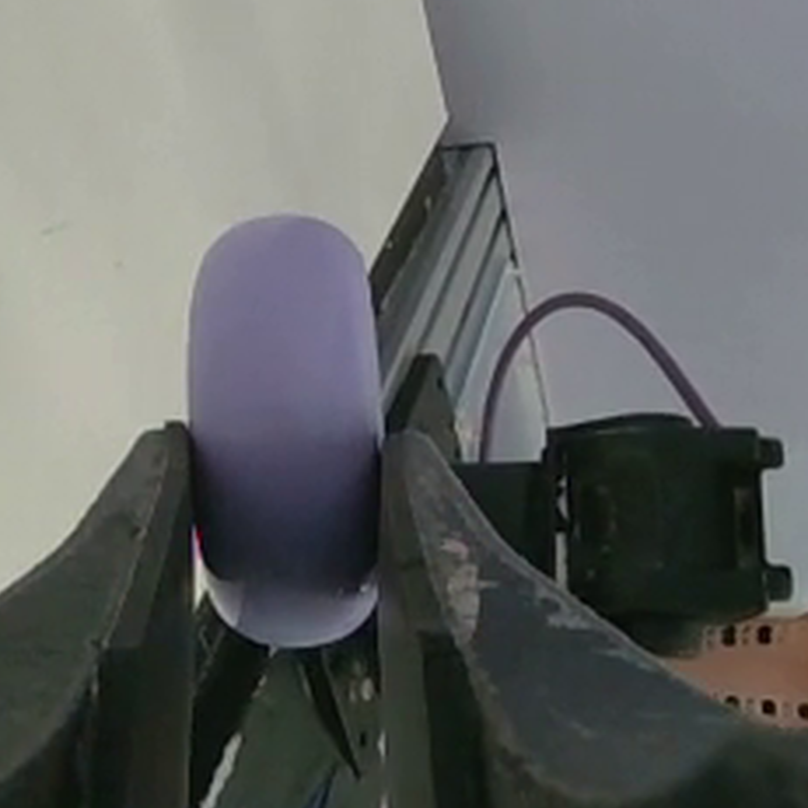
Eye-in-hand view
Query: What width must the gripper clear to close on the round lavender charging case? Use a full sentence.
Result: To fit around the round lavender charging case, the fingers should spread 2.0 cm.
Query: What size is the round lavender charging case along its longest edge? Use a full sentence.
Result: Measured along its longest side, the round lavender charging case is about 4.7 cm.
